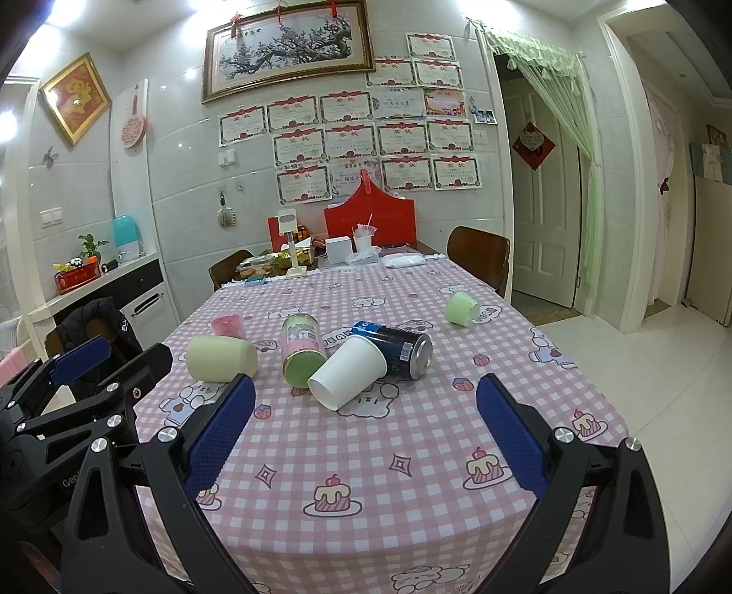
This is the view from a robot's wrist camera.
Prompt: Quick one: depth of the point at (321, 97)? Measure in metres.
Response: 1.19 metres

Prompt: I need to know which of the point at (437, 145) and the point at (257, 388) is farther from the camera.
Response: The point at (437, 145)

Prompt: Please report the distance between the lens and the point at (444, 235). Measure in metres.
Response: 1.50 metres

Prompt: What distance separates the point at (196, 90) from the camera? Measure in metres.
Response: 1.08 metres

